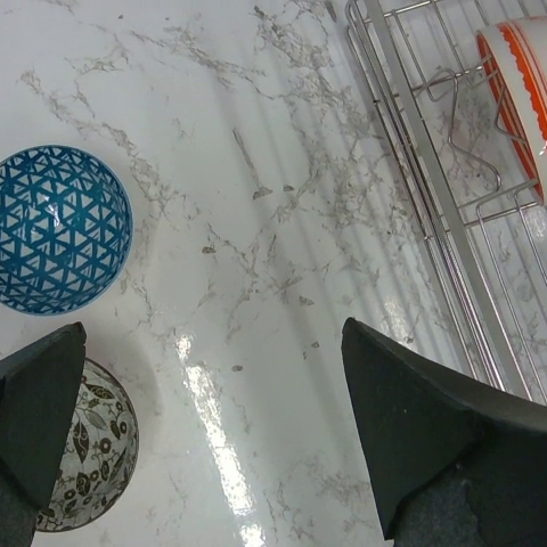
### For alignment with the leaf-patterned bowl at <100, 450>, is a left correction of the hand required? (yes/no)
yes

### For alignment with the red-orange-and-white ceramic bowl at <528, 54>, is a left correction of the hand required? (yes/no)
no

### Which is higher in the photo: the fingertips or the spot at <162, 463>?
The fingertips are higher in the photo.

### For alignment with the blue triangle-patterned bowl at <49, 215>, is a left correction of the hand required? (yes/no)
yes

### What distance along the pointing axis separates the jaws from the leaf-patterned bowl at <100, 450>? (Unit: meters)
0.030 m forward.

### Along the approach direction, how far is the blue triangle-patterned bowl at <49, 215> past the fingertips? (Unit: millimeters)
Estimated 177 mm.

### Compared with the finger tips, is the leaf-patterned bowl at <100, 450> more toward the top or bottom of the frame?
The leaf-patterned bowl at <100, 450> is closer to the bottom edge than the finger tips.

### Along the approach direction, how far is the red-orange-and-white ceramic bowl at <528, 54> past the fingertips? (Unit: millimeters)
That'd be 149 mm.

